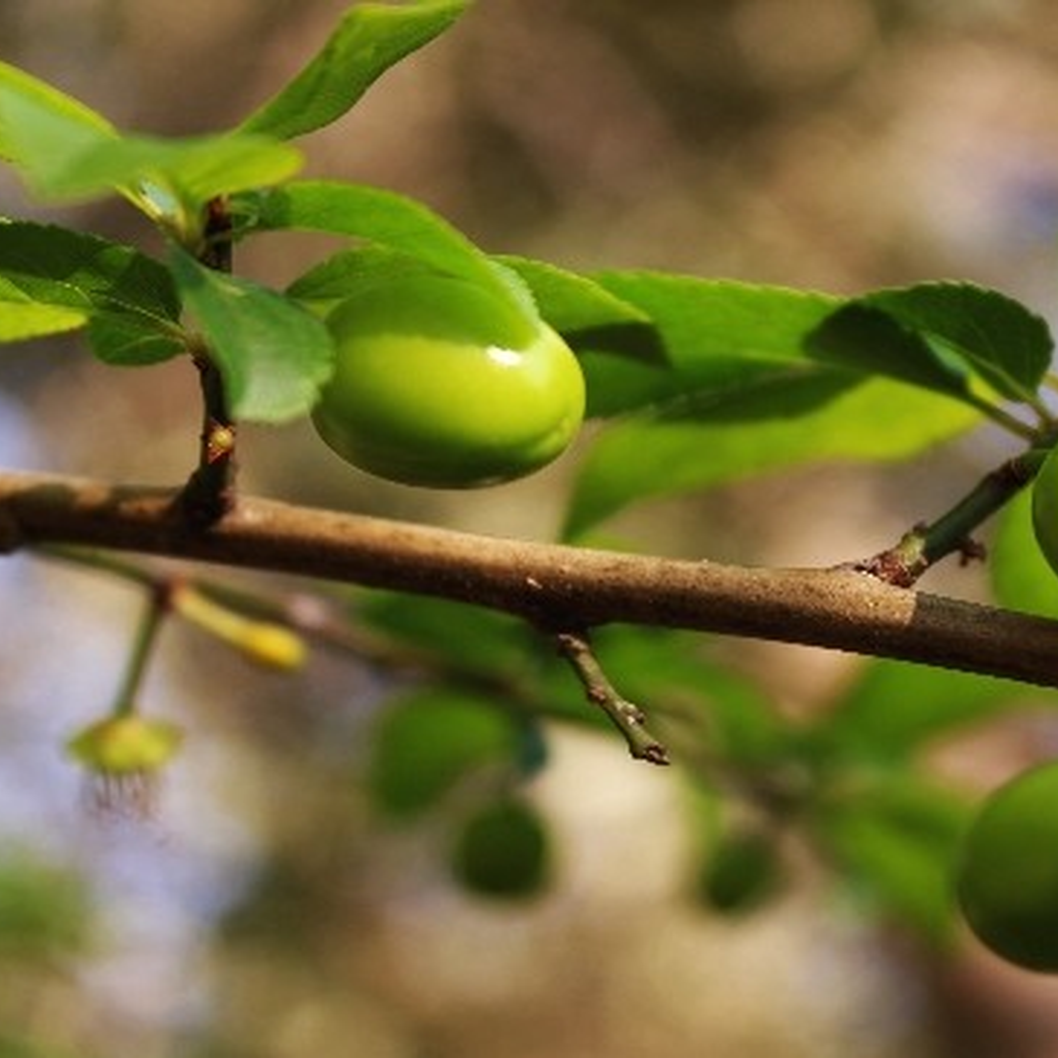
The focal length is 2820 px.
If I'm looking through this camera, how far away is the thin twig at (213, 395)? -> 21.4 cm.
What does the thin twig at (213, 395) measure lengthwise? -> 2.5 cm.
